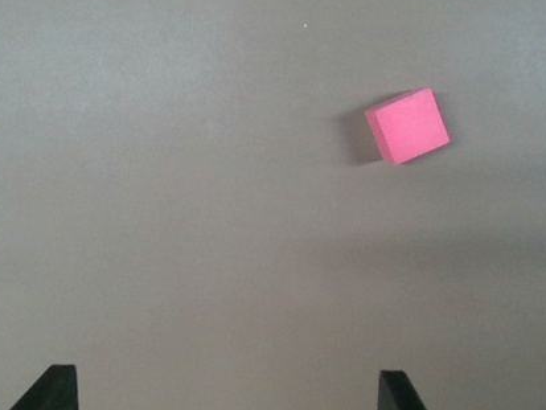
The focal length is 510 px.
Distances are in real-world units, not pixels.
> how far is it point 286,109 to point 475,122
~20.9cm
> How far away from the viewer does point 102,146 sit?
The depth is 57.8cm.
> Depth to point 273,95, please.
56.6cm or so.
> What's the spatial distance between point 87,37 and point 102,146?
roughly 11.9cm
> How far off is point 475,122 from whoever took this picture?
That's 57.0cm.
